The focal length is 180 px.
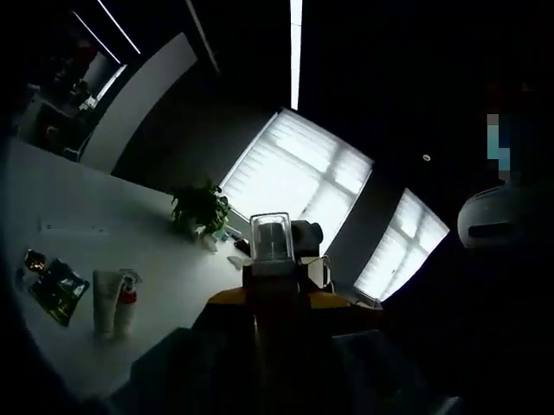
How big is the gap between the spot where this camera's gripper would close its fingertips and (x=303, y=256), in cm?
12.2

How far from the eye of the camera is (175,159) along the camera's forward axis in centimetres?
253.6

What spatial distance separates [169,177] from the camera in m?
2.506

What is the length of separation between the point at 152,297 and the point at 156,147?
312.1 centimetres

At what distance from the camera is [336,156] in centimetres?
261.1

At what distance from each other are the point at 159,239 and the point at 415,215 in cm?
329.2

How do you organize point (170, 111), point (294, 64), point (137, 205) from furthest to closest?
1. point (170, 111)
2. point (294, 64)
3. point (137, 205)

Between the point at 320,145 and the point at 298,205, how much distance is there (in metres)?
0.991

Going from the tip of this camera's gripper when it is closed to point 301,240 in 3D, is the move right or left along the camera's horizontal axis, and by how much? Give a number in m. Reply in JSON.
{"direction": "right", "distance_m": 0.031}

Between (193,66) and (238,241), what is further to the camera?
(193,66)

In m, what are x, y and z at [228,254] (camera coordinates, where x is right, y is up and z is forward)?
(-0.353, -0.322, 1.187)

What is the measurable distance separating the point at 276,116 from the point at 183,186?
184.7 cm

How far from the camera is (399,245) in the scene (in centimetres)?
238.8

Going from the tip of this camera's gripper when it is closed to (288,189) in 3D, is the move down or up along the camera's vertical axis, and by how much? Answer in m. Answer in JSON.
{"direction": "up", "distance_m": 0.302}

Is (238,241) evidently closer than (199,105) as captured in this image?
Yes

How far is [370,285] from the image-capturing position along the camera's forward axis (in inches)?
91.60

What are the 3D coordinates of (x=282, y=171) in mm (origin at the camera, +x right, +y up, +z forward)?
(30, 519, 2603)

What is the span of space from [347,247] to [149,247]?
2.351m

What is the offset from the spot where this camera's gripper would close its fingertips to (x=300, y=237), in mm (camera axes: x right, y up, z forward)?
(30, 9, 125)

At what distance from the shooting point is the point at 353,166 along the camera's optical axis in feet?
8.490

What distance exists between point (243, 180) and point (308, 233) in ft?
8.024

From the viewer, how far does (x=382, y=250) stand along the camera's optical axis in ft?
7.818

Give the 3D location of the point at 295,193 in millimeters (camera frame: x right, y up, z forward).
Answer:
(212, 202, 2564)

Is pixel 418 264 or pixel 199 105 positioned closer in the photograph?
pixel 418 264

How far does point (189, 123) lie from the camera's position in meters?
2.608

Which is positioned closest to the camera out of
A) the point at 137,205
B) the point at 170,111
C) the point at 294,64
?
the point at 137,205

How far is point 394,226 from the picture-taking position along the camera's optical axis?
95.29 inches
